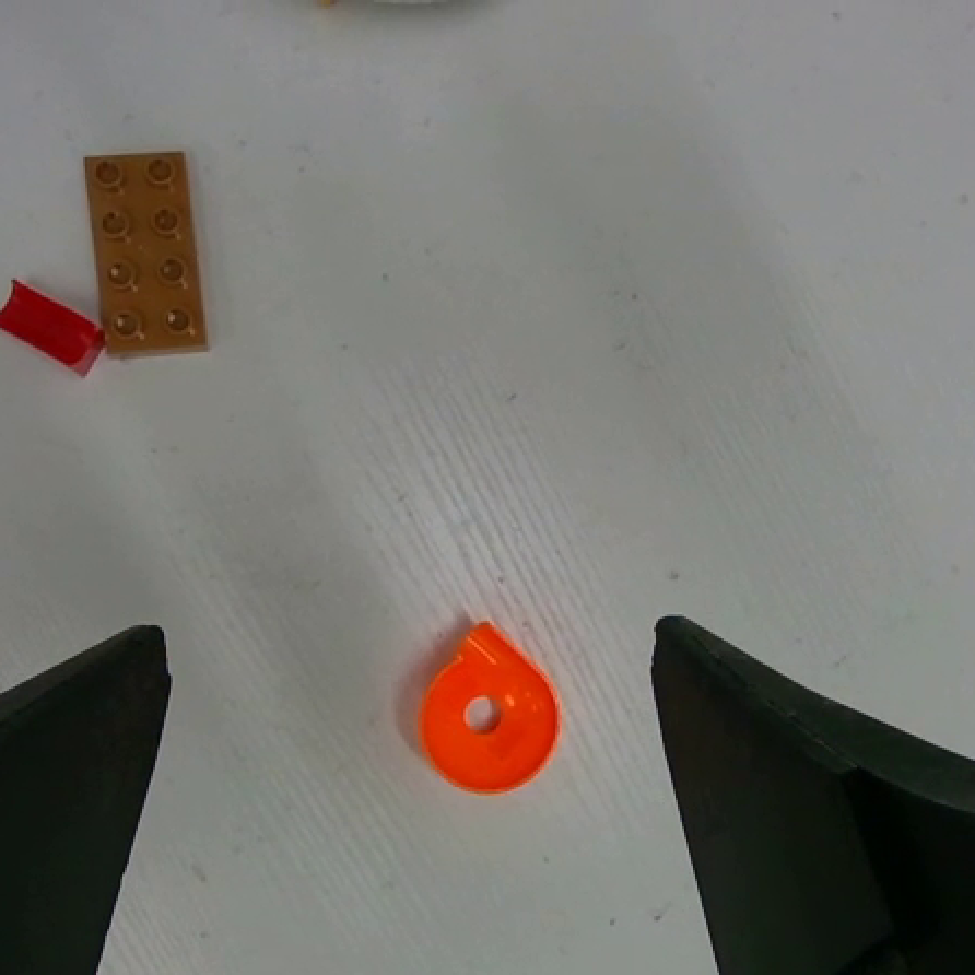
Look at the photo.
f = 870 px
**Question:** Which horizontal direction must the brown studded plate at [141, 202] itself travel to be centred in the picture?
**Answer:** right

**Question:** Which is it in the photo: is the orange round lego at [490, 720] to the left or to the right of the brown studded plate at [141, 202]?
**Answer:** right

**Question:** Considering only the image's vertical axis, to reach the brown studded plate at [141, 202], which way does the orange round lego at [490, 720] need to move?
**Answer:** up

